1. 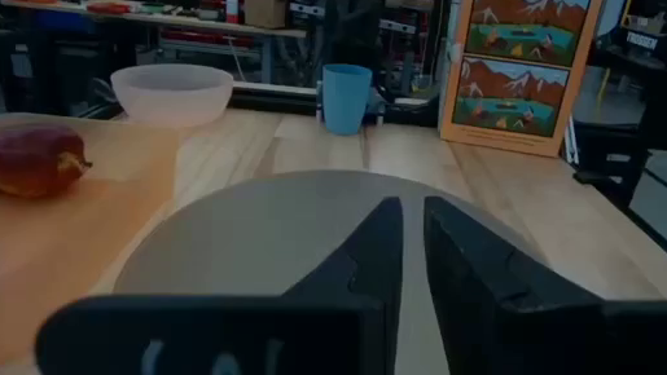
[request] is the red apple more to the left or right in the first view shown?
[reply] left
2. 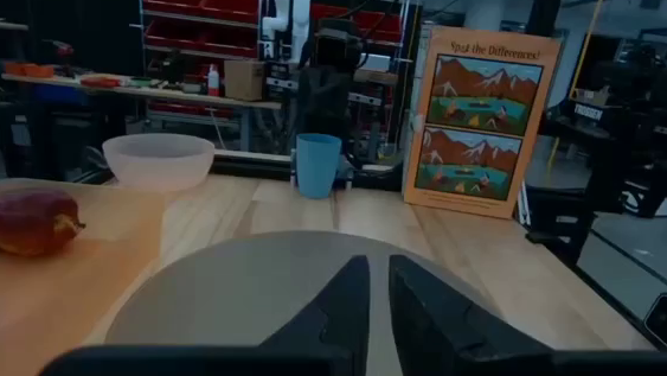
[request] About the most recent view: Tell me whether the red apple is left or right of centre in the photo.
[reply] left
